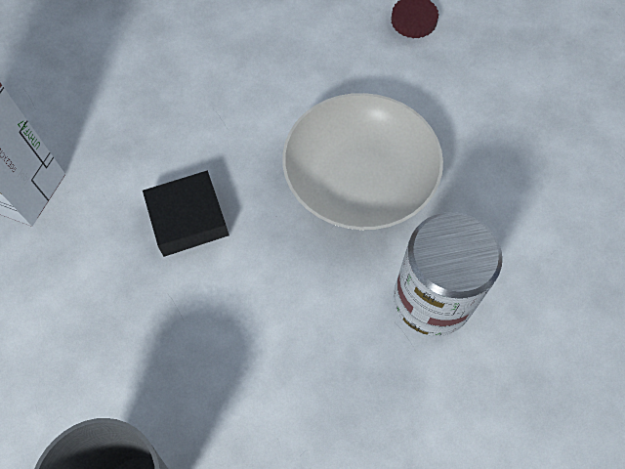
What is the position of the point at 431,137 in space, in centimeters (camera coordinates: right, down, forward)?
(11.9, -9.7, 62.4)

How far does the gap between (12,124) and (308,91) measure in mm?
303

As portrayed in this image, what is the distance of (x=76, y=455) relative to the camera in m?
0.458

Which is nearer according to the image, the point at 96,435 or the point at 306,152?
the point at 96,435

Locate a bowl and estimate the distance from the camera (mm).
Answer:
(362,161), 646 mm

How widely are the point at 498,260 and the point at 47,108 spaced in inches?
19.88

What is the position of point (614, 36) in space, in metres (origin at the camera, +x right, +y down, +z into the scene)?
(0.350, -0.229, 0.720)

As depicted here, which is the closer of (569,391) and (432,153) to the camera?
(569,391)

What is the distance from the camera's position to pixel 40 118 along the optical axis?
0.678m

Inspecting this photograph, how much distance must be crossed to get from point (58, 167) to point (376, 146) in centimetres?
32.7

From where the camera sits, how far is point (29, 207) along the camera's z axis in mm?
607

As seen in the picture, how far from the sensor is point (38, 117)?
2.226 feet

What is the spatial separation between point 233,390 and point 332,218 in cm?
18.4

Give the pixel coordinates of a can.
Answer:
(446, 273)

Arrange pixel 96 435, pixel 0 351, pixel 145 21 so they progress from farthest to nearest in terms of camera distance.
pixel 145 21, pixel 0 351, pixel 96 435

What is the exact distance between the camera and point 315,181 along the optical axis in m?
0.634

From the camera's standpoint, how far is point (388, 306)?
58.3 cm

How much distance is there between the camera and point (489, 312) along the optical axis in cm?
57.9

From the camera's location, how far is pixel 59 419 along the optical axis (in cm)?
54.1
